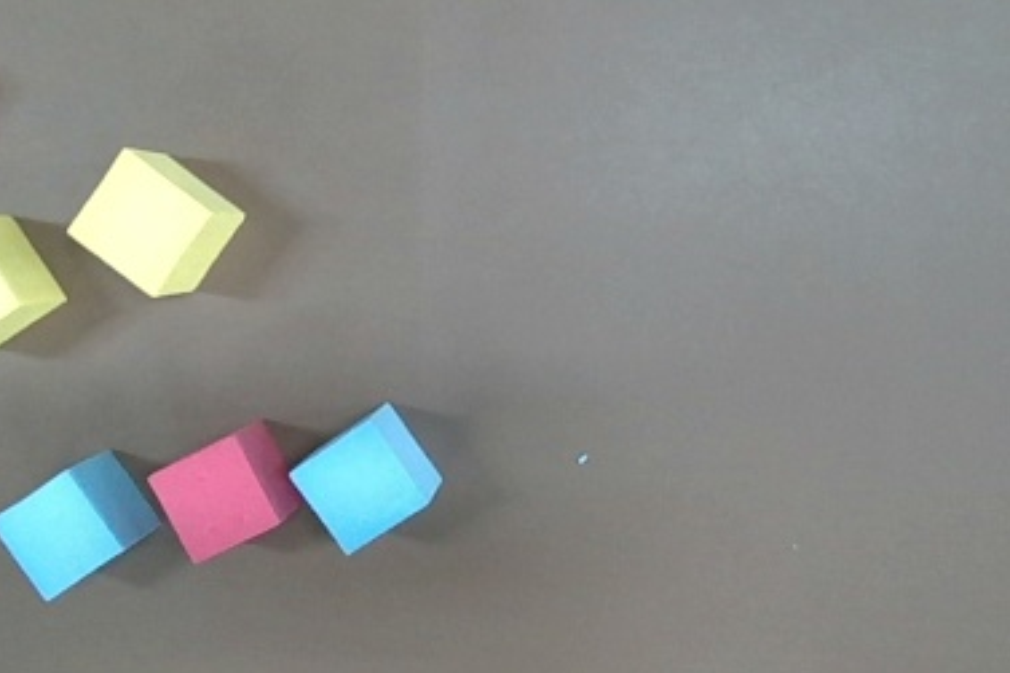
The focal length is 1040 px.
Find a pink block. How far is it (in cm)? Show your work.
Location: (231, 492)
Edge pixels: (171, 521), (284, 465)
Span in pixels = sqrt((284 - 171)**2 + (521 - 465)**2) = 126 px
Physical span ~ 7.3 cm
Depth = focal length * physical span / span in pixels = 1040 * 7.3 / 126 = 60.3 cm
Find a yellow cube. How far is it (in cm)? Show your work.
Location: (154, 221)
Edge pixels: (102, 182), (211, 264)
Span in pixels = sqrt((211 - 102)**2 + (264 - 182)**2) = 136 px
Physical span ~ 7.6 cm
Depth = focal length * physical span / span in pixels = 1040 * 7.6 / 136 = 58.1 cm
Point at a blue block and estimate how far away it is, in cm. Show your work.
Location: (89, 516)
Edge pixels: (48, 481), (103, 563)
Span in pixels = sqrt((103 - 48)**2 + (563 - 481)**2) = 99 px
Physical span ~ 5.8 cm
Depth = focal length * physical span / span in pixels = 1040 * 5.8 / 99 = 60.9 cm
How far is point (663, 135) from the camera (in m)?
0.622
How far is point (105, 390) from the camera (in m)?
0.661
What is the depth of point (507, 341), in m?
0.645
